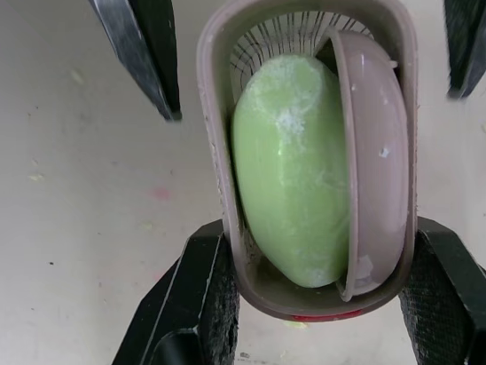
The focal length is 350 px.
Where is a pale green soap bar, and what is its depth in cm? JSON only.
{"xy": [288, 123], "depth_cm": 6.1}
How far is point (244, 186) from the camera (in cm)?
6.9
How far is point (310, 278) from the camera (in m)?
0.071
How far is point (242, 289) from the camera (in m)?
0.078
